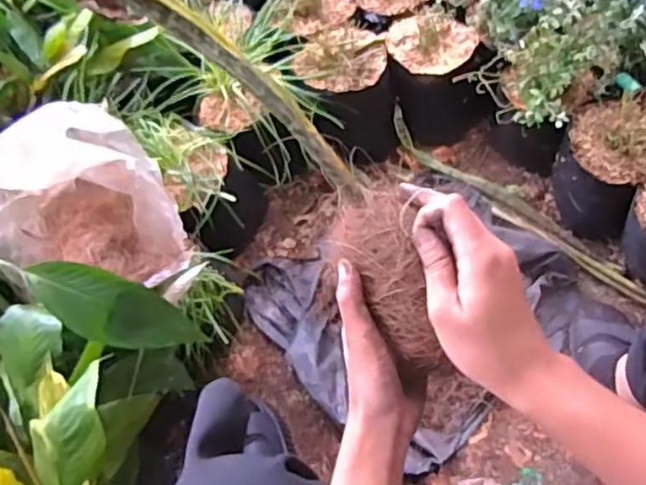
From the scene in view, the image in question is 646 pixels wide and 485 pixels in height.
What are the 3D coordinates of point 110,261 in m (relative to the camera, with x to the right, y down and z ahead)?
(-0.222, 0.019, 0.731)

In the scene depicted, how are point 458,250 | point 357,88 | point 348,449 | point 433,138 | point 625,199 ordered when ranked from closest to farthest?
point 458,250 < point 348,449 < point 625,199 < point 357,88 < point 433,138

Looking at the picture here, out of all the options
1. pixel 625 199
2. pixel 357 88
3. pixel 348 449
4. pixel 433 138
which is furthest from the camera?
pixel 433 138

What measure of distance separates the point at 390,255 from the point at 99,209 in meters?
0.511

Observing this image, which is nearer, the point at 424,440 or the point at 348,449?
the point at 348,449

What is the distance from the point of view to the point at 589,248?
0.943 m

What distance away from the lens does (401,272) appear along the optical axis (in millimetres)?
396

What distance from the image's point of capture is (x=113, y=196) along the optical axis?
0.837 m

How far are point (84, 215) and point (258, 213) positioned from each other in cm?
27.7

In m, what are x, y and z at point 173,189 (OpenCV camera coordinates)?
(-0.204, -0.076, 0.939)

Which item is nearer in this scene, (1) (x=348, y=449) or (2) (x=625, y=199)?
(1) (x=348, y=449)

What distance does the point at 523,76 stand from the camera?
88.1 centimetres

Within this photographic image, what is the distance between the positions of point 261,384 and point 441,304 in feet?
2.073

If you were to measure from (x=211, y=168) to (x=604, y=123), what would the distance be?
566 millimetres

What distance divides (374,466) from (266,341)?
0.589 meters

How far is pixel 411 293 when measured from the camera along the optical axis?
0.395m

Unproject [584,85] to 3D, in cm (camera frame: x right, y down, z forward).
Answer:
(39.3, -23.6, 89.5)

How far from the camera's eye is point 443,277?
0.374m

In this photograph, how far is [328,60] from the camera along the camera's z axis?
991 millimetres

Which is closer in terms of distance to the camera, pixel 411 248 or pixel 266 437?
pixel 411 248

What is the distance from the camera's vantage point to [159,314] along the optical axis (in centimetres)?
72.7

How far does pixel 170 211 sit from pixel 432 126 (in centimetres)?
56.3

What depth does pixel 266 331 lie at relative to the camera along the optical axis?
98.1 centimetres
